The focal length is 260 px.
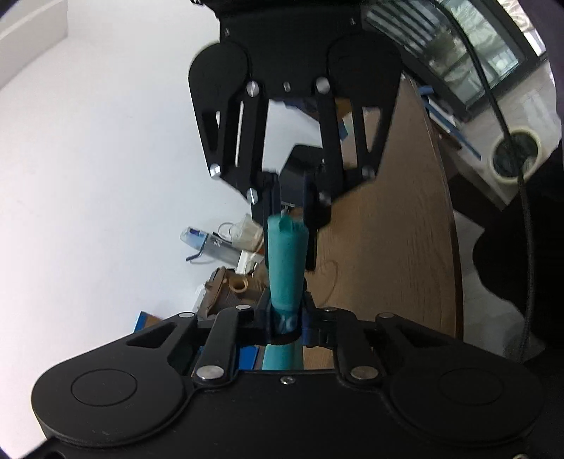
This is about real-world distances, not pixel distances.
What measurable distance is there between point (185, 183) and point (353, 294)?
821mm

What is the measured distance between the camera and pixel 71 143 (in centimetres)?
74.7

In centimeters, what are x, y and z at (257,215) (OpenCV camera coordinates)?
(-1.7, -0.8, 14.3)

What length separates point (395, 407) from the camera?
0.044 metres

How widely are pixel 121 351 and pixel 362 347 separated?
0.072 meters

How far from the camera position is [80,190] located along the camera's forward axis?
0.733 meters

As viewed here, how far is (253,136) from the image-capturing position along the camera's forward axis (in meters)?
0.122

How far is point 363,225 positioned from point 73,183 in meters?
1.002

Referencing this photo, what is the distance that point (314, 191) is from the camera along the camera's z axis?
14.0 centimetres

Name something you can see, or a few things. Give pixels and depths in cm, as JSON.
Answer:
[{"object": "wall", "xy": [135, 153], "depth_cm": 86.8}, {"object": "teal shopping bag", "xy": [286, 261], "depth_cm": 11.0}]

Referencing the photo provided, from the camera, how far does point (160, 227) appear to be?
84.2cm

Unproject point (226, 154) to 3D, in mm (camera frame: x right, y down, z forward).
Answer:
(-31, -38, 127)

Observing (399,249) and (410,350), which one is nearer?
(410,350)

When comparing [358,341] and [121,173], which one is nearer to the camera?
[358,341]

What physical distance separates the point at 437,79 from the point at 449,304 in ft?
4.768

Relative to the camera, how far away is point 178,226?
873 millimetres

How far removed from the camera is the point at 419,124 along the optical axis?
33.2cm

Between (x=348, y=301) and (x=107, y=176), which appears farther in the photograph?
(x=107, y=176)
